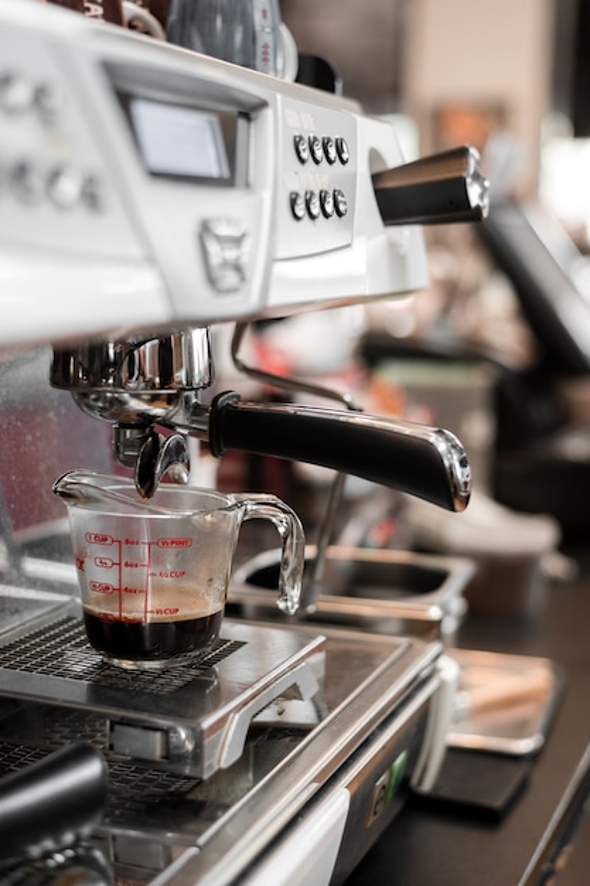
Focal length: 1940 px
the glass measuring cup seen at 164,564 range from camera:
92.5 cm
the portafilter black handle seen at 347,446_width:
2.9 cm
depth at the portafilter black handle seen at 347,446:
91.7 cm
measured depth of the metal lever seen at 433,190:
100.8 cm
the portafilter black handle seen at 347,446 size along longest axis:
12.5 cm
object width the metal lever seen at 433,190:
3.5 cm
